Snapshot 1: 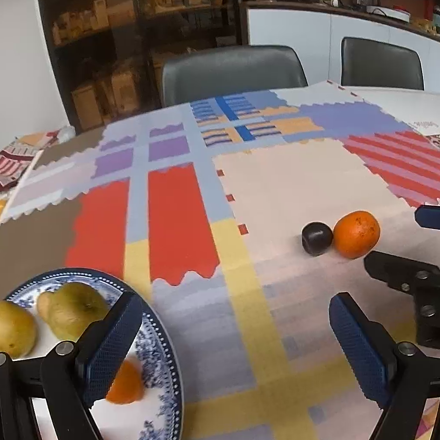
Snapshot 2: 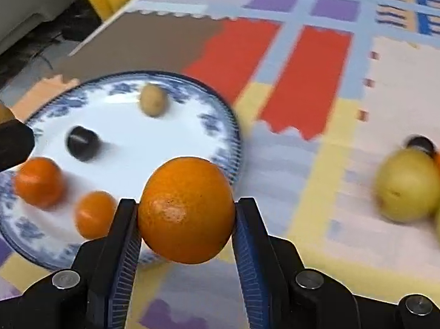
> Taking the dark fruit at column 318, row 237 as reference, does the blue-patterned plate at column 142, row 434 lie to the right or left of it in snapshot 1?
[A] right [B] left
[B] left
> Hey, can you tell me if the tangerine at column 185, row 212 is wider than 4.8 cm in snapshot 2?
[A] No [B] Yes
[A] No
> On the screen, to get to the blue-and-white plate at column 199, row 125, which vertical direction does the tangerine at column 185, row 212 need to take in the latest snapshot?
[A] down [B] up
[B] up
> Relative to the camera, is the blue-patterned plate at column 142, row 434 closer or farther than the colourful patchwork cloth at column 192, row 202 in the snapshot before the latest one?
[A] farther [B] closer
[B] closer
